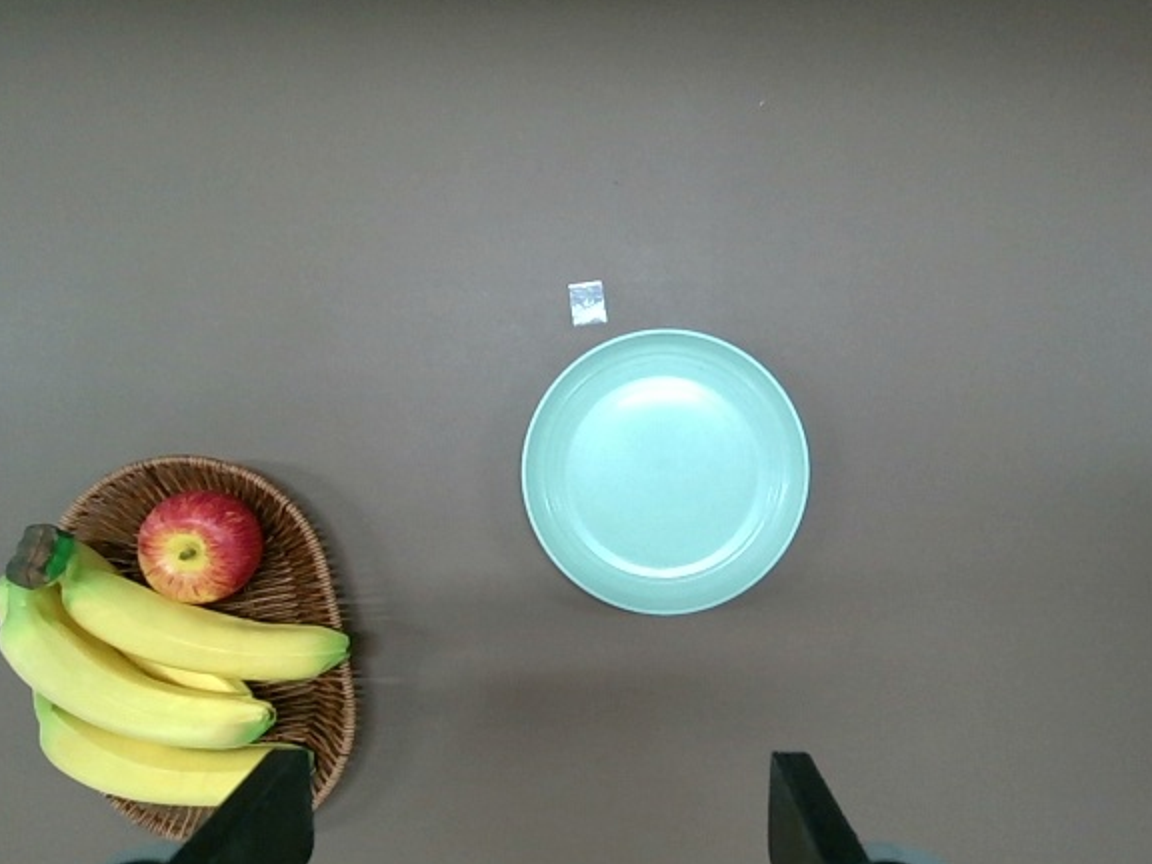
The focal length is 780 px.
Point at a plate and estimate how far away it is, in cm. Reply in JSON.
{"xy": [663, 445], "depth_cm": 54.9}
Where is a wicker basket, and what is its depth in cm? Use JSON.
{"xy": [291, 591], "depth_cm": 55.3}
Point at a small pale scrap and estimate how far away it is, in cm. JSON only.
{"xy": [589, 305], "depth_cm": 55.1}
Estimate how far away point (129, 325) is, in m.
0.555
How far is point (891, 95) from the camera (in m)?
0.540
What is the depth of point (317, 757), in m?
0.550
